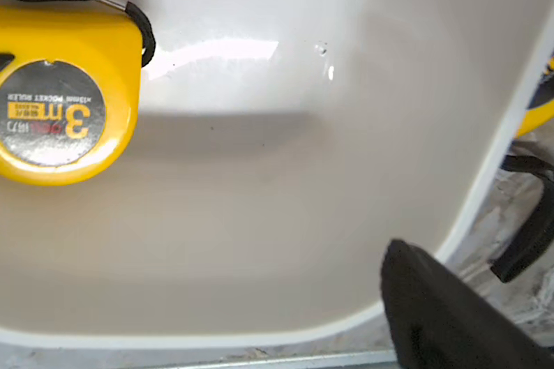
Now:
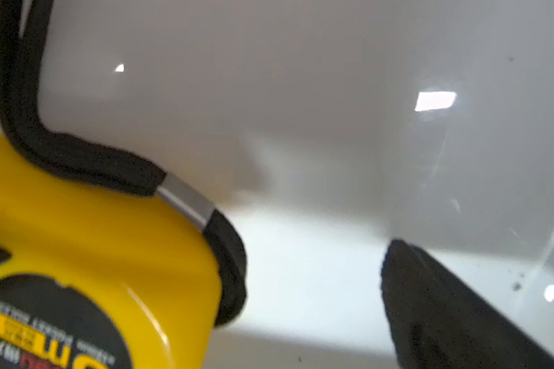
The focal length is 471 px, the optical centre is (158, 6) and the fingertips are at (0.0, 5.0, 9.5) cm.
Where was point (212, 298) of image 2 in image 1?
[138, 47]
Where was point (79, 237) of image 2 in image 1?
[54, 30]
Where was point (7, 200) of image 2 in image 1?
[3, 23]
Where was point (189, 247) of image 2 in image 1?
[119, 20]
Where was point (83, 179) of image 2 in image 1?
[46, 0]
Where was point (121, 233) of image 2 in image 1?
[78, 22]
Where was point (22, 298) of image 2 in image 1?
[25, 84]
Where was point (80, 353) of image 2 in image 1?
[69, 104]
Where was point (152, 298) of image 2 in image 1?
[106, 50]
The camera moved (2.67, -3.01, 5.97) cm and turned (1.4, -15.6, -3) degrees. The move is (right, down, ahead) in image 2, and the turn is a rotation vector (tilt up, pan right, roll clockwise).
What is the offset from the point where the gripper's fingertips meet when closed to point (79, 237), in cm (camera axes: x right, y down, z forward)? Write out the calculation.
Same point in image 1: (54, 30)
Lens distortion: small
With the camera's turn undone = (54, 30) rotated by (-1.4, 15.6, 3) degrees = (182, 39)
Shift in y = 39 − 237 = -198 px
Pixels from centre = 39 − 6 = 33 px
Depth = (focal length × move down − pixels from centre × move ahead) / shift = (471 × (-3.01) − 33 × 5.97) / (-198) = (-1417.71 − 197.01) / (-198) = -1614.72 / (-198) = 8.2 cm
Right of the camera ≈ -1.4 cm
Down from the camera ≈ 3.7 cm
From the fingertips = (right, down, depth) − fingertips = (-1.4, 3.7, 8.2) − (0.0, 5.0, 9.5) = (-1.4, -1.3, -1.3) cm
Would closing now pinch that exact spot? maybe
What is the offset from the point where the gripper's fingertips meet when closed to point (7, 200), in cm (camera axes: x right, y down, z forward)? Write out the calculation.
Same point in image 1: (3, 23)
Lens distortion: small
With the camera's turn undone = (3, 23) rotated by (-1.4, 15.6, 3) degrees = (135, 29)
Shift in y = 29 − 200 = -171 px
Pixels from centre = 29 − 6 = 23 px
Depth = (focal length × move down − pixels from centre × move ahead) / shift = (471 × (-3.01) − 23 × 5.97) / (-171) = (-1417.71 − 137.31) / (-171) = -1555.02 / (-171) = 9.1 cm
Right of the camera ≈ -2.9 cm
Down from the camera ≈ 3.5 cm
From the fingertips = (right, down, depth) − fingertips = (-2.9, 3.5, 9.1) − (0.0, 5.0, 9.5) = (-2.9, -1.5, -0.4) cm
Would closing now pinch that exact spot? maybe
